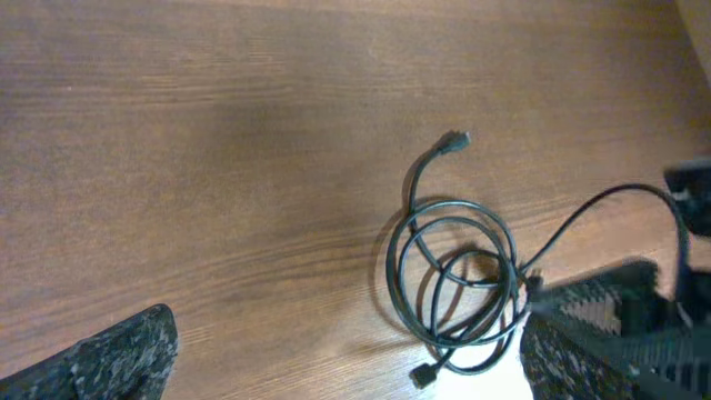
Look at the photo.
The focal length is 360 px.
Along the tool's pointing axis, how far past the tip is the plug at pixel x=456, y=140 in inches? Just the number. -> 12.8
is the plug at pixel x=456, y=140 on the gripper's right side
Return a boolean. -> true
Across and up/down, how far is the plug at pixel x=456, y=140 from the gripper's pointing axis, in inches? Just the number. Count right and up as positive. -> [4.4, -1.8]
